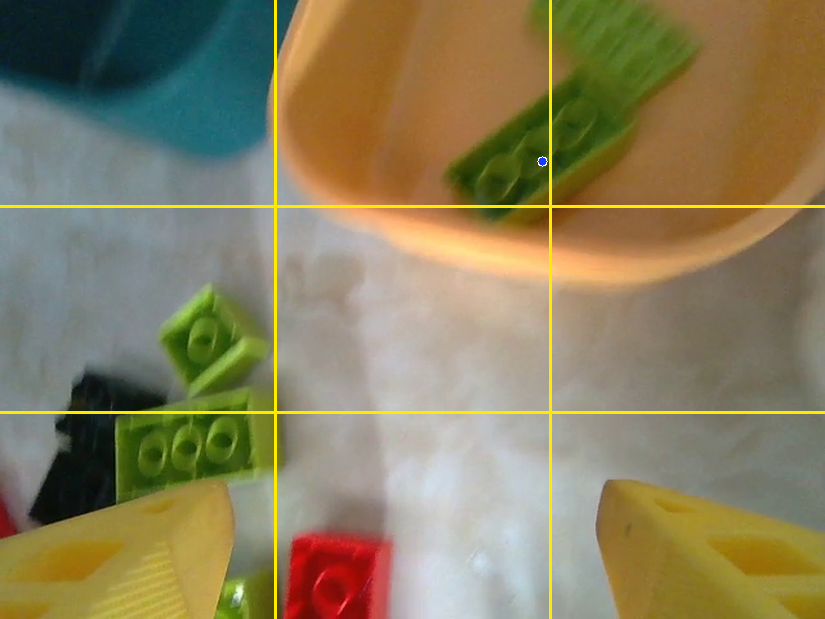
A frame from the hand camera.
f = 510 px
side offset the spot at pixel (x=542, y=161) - 4.6 cm to the right
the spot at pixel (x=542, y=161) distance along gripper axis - 11.8 cm
